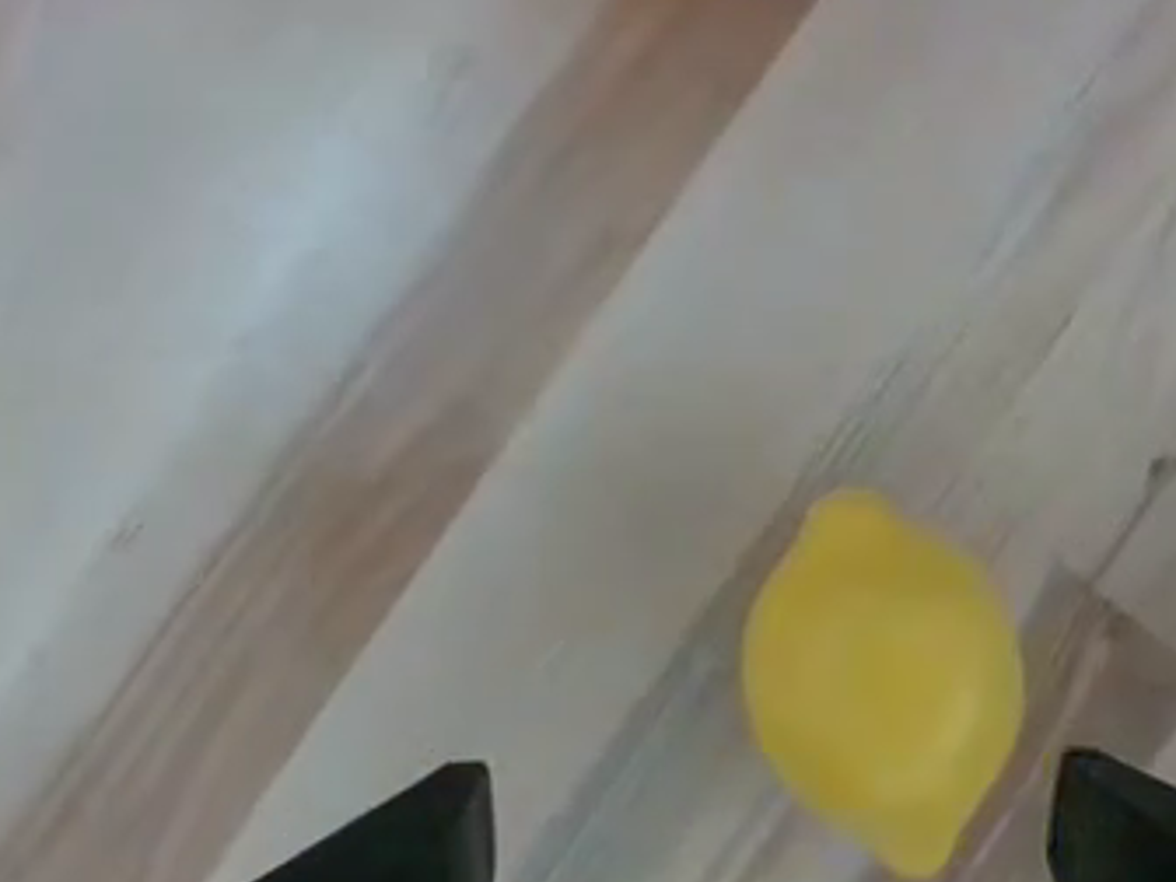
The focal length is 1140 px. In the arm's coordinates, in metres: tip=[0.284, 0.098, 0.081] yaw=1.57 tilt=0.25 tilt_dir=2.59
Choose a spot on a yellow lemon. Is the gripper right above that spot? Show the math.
Yellow lemon: pixel (880, 635)
Where the gripper would land: (652, 653)
Offset right in the image ≈ 0.028 m
Offset up in the image ≈ 0.009 m
Image right, in the arm's axes = (cos(yaw), sin(yaw)) = (cos(1.57), sin(1.57)) = (0.001, 1.000)
Image up, in the arm's axes = (-sin(yaw), cos(yaw)) = (-1.000, 0.001)
Move = offset right × image right + offset up × image up = 0.028 × (0.001, 1.000) + 0.009 × (-1.000, 0.001) = (-0.009, 0.028) m
Goal = tip + move = (0.284, 0.098) + (-0.009, 0.028) = (0.275, 0.126) m
Length of the move = √((-0.009)² + 0.028²) = 0.029 m
Lined up (within 0.02 m)? 0.029 ≥ 0.02, so no
